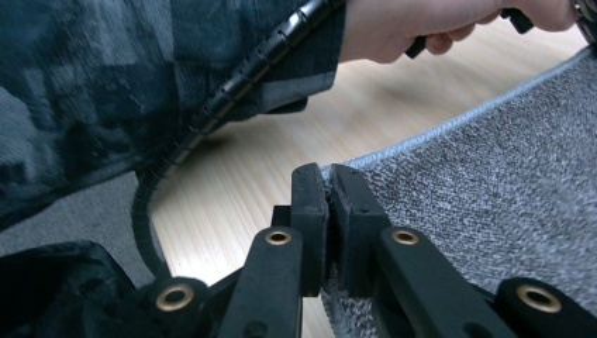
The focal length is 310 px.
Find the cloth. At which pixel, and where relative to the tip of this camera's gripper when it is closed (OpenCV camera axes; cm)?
[492,169], offset (9.9, -0.6, 5.6)

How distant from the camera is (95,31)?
5.02 inches

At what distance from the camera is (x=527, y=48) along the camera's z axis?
0.274 m

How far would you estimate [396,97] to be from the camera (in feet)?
0.805

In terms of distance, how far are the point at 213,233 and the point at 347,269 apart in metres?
0.121

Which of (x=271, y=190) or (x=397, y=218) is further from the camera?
(x=271, y=190)

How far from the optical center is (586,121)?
0.184 m

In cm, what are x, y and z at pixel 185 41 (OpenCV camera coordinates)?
(-5.2, -5.9, 14.0)

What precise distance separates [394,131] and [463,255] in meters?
0.108

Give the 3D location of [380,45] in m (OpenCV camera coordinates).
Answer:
(0.051, -0.076, 0.190)

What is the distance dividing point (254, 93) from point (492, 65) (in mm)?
220

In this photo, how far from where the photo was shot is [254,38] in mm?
149

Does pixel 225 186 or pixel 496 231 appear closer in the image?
pixel 496 231

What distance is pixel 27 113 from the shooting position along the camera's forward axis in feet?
0.426

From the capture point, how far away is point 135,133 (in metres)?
0.155

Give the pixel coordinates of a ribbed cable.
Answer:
(233, 90)

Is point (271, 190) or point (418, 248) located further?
point (271, 190)

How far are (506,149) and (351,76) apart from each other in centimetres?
13.6

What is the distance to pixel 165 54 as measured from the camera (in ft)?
0.460
